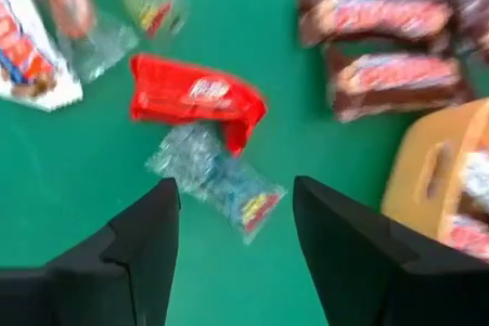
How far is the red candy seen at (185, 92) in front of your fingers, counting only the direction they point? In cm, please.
8.8
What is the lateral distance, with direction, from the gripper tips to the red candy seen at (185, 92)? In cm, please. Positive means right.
-1.8
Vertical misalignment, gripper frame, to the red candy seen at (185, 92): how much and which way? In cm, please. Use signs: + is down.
-1.3
